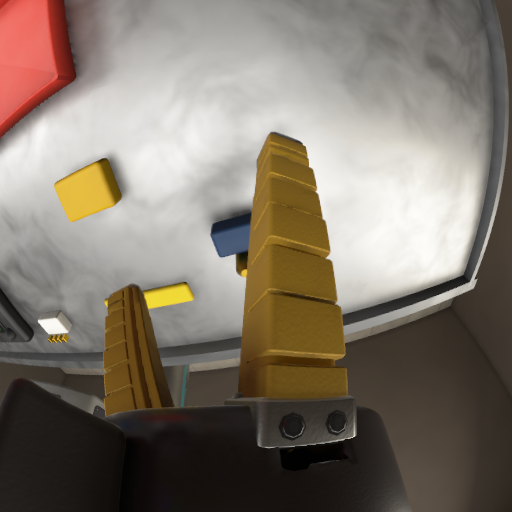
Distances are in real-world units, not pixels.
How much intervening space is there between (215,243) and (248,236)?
0.089 ft

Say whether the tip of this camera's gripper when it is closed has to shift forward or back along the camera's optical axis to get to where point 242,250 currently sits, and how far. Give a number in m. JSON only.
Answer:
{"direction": "forward", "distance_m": 0.059}

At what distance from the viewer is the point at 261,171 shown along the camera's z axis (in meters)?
0.082

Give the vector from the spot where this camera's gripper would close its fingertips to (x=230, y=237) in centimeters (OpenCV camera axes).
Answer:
(-0.7, -2.3, 5.1)

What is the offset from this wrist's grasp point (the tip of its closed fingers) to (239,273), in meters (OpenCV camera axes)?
(0.000, 0.005, 0.055)

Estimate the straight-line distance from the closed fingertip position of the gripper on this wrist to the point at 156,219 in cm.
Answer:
10.3

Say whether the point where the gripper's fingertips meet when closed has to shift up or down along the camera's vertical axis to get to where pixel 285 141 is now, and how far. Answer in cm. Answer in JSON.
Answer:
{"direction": "up", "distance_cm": 5.3}

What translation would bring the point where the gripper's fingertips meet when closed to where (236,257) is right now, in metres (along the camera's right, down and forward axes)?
(-0.003, -0.007, 0.066)

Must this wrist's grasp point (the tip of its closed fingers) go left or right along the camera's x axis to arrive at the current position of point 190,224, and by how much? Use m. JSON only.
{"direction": "left", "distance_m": 0.044}

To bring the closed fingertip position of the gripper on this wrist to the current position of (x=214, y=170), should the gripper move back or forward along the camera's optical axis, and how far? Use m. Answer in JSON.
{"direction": "forward", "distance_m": 0.042}

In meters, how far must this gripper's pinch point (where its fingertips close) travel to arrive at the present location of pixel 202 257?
0.093

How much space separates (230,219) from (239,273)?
0.045 metres

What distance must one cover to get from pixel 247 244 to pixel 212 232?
0.097ft

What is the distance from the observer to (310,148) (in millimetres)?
178

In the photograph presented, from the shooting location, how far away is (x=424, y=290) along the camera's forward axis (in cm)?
28.2

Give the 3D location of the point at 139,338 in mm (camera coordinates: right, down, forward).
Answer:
(-53, 38, 99)

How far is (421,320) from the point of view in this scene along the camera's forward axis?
5.292 feet

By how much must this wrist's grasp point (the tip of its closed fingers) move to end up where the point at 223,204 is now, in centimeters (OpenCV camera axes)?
(-1.4, -5.1, 5.8)

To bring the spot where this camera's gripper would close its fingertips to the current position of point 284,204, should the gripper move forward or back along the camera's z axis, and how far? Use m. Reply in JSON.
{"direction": "back", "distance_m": 0.076}

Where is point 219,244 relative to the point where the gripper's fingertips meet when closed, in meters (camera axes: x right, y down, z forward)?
(-0.016, -0.018, 0.054)
